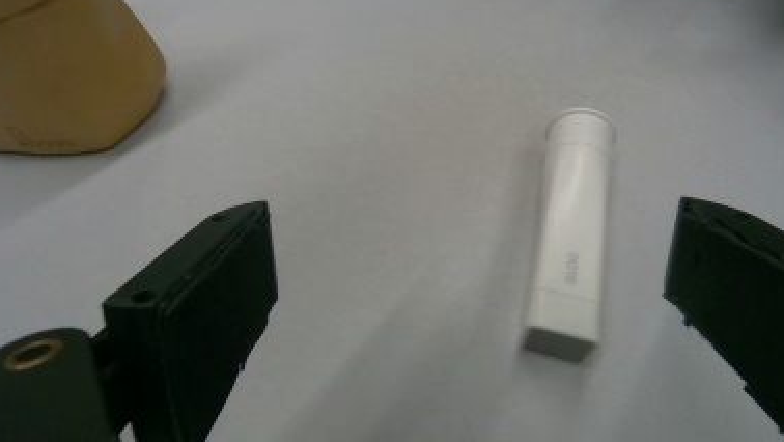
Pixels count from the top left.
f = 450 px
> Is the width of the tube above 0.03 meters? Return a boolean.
False
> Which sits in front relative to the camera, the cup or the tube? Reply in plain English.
Of the tube and the cup, the one nearer the lens is the tube.
